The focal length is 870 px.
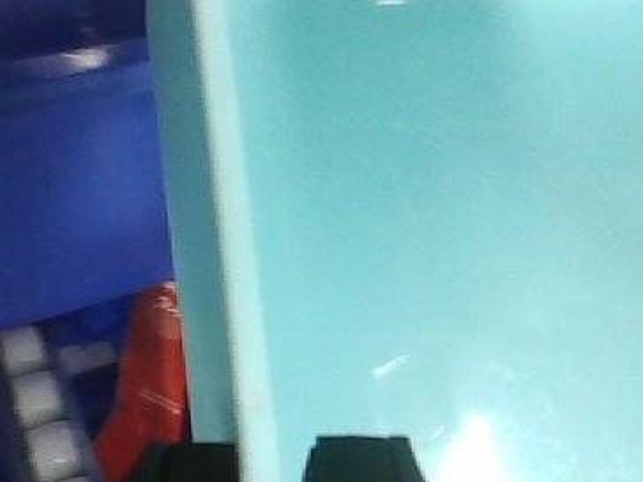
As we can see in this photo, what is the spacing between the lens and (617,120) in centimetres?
24.2

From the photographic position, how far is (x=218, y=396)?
134 millimetres

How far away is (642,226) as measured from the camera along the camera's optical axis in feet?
0.767

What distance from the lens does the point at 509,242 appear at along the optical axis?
0.719ft

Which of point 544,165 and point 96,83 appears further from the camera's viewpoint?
point 96,83

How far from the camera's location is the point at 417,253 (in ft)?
0.695

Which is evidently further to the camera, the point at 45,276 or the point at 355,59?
the point at 45,276

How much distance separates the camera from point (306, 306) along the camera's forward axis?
0.638 ft

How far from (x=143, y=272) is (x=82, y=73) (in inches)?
5.89

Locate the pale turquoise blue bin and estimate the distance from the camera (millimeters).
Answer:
(513, 263), 218 millimeters

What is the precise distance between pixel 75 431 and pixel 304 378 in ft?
1.142

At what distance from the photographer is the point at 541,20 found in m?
0.253

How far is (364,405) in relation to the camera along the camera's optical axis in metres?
0.186

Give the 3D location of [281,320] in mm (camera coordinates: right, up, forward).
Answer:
(-9, -19, 203)

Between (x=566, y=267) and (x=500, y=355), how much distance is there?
0.030 m

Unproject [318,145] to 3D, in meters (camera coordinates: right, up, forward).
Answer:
(-0.001, 0.023, 0.211)

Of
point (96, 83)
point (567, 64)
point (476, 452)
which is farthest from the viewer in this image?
point (96, 83)

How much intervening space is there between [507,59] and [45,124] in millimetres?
265
